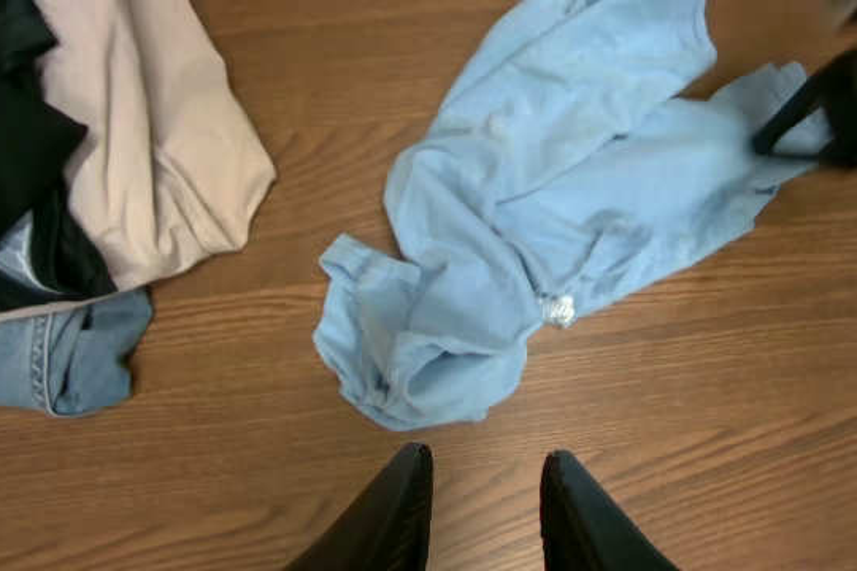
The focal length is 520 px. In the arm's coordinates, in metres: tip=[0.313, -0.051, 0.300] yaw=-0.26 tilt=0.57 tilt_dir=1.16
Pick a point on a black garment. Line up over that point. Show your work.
Black garment: at (32, 137)
Going straight down, the gripper lands at: (452, 376)
Gap right in the image ~ -0.239 m
Gap up in the image ~ 0.136 m
Image right, in the arm's axes = (cos(yaw), sin(yaw)) = (cos(-0.26), sin(-0.26)) = (0.966, -0.257)
Image up, in the arm's axes = (-sin(yaw), cos(yaw)) = (0.257, 0.966)
Move = gap right * image right + gap up * image up = -0.239 * (0.966, -0.257) + 0.136 * (0.257, 0.966) = (-0.196, 0.193) m
Goal = tip + move = (0.313, -0.051) + (-0.196, 0.193) = (0.117, 0.142) m
Distance to move = sqrt((-0.196)**2 + 0.193**2) = 0.275 m
Already lined up (within 0.02 m)? 0.275 >= 0.02, so no
